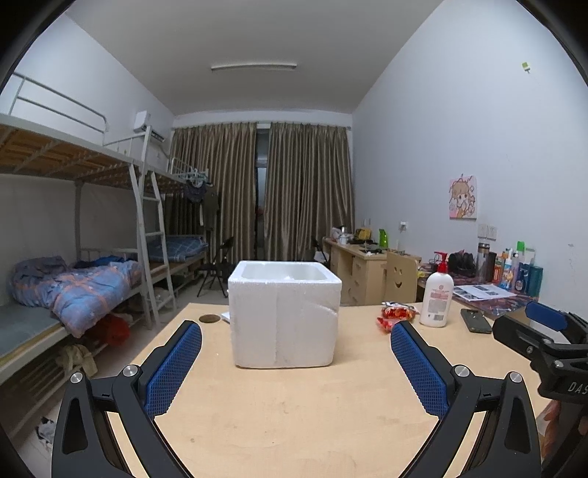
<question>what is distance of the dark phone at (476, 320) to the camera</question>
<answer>~47.6 cm</answer>
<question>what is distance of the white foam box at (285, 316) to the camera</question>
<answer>~34.3 cm</answer>
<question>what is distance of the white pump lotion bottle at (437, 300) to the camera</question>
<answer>~48.8 cm</answer>
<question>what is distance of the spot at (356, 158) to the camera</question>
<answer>~349.4 cm</answer>
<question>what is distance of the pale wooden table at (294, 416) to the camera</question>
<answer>~25.0 cm</answer>
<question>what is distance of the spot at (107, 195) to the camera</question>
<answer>~200.0 cm</answer>
